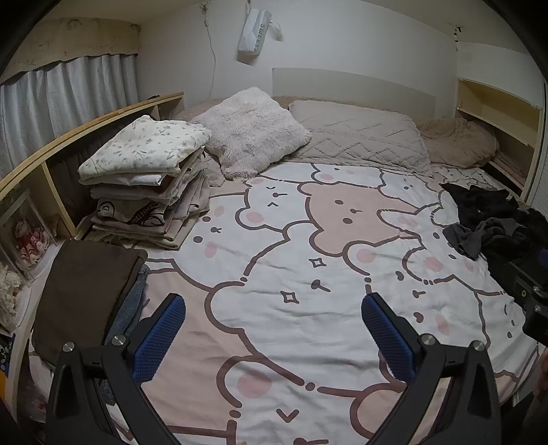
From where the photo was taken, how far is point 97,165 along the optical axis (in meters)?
0.336

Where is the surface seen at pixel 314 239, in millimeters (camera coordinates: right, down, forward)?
(95, 15, 456)

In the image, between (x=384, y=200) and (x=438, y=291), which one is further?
(x=384, y=200)

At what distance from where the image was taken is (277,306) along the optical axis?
0.332 m

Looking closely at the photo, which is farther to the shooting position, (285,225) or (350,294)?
(285,225)

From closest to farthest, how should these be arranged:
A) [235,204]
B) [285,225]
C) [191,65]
1. [285,225]
2. [235,204]
3. [191,65]

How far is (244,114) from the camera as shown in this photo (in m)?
0.677

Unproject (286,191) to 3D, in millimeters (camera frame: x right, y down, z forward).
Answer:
(46, -124, 621)

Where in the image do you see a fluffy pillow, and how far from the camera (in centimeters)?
(253,133), 67.9 centimeters

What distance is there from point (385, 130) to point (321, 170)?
0.410m

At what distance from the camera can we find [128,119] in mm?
632

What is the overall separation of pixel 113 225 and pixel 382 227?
671 millimetres

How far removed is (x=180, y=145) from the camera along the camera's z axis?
1.338 feet

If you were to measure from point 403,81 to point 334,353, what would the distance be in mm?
1517

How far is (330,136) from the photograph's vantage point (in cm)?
77.9

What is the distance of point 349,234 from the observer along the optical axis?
0.460 meters

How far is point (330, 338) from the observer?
0.907ft

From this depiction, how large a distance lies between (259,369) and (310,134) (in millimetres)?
818

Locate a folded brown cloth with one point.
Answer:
(82, 294)
